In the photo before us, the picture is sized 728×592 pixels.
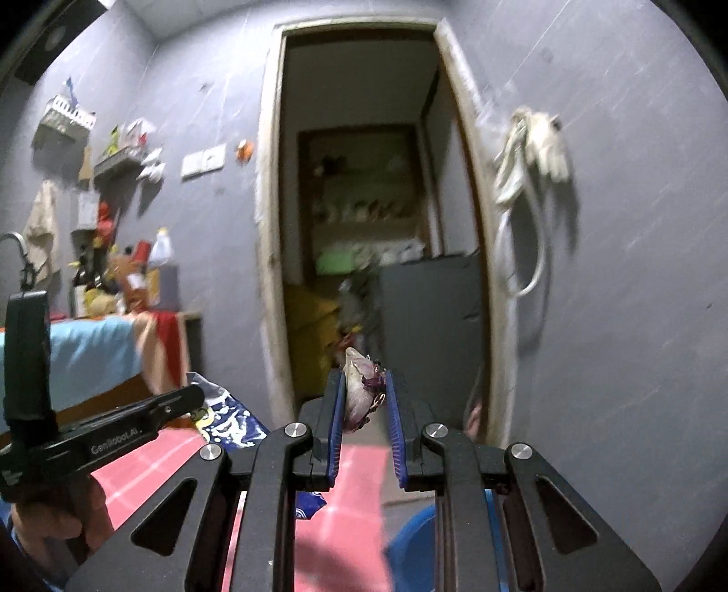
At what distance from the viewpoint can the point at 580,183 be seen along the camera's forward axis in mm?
486

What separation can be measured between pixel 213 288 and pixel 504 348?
92.6 centimetres

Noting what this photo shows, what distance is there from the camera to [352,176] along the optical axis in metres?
2.027

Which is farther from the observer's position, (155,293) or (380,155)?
(380,155)

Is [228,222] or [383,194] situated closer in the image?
[228,222]

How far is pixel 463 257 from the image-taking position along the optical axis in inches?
45.84

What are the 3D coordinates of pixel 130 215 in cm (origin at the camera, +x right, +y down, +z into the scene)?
(-87.5, -33.1, 74.8)

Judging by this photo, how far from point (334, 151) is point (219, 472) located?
2342 millimetres

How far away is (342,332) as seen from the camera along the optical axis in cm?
181.5

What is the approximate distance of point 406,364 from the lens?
1.152 metres

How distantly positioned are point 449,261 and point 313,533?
3.652 feet

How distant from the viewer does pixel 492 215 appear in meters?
0.783

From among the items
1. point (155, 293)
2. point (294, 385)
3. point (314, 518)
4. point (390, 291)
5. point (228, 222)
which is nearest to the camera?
point (314, 518)

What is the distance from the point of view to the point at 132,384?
430mm

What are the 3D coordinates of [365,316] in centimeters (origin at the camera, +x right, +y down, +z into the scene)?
(2.6, 8.3, 176.1)

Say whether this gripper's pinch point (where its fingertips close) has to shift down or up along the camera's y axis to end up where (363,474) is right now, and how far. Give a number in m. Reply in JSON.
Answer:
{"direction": "down", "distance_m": 0.215}

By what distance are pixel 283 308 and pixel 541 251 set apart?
30.84 inches

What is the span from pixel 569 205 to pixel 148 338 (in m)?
1.085

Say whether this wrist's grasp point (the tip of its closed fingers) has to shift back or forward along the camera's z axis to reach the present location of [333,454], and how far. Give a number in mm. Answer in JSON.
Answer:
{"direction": "back", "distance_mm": 58}

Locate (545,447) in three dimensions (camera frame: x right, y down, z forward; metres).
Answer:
(0.599, 0.471, 0.674)

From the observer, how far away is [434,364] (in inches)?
45.65

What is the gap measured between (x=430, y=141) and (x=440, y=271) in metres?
1.221

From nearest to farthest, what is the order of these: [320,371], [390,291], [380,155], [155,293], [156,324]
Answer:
[156,324] → [155,293] → [390,291] → [320,371] → [380,155]

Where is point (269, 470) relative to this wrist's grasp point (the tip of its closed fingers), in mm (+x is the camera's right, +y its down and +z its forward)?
(-25, 7, -69)

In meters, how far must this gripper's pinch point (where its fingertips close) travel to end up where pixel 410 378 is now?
1.086

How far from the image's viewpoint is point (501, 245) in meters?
0.642

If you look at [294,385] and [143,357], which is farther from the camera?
[294,385]
